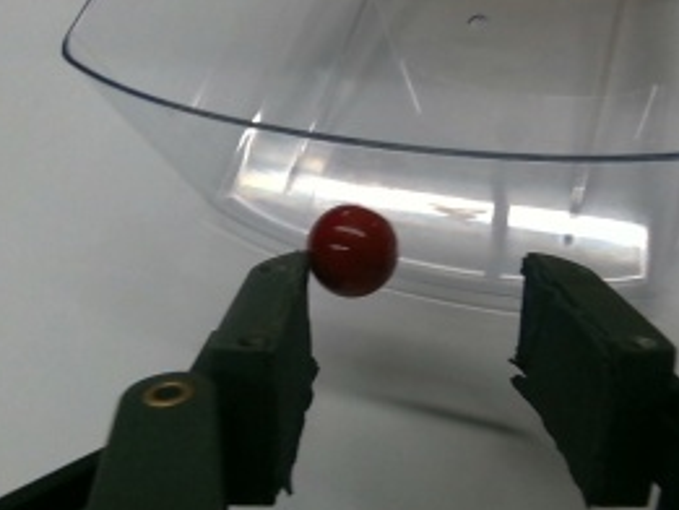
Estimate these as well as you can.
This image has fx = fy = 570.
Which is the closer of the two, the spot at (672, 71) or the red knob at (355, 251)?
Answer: red knob at (355, 251)
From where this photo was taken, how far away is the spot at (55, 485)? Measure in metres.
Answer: 0.063
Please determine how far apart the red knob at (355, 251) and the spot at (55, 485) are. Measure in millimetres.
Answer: 50
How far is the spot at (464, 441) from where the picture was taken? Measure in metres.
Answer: 0.114
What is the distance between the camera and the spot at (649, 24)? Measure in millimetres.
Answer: 168
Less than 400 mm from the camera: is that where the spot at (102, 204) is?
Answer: Yep.
